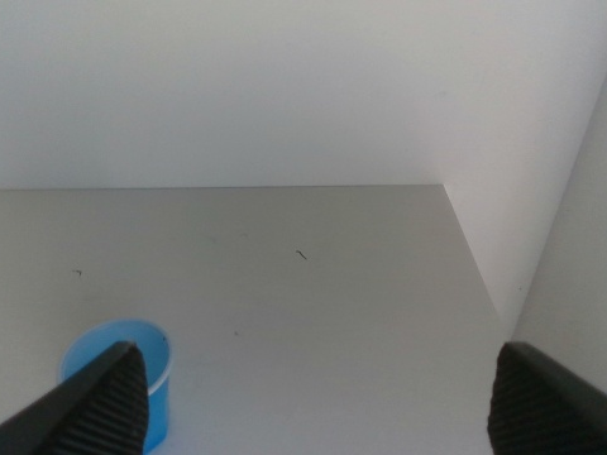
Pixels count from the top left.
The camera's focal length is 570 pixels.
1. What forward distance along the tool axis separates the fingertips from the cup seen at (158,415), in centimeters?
21.7 centimeters
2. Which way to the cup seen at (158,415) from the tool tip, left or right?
left
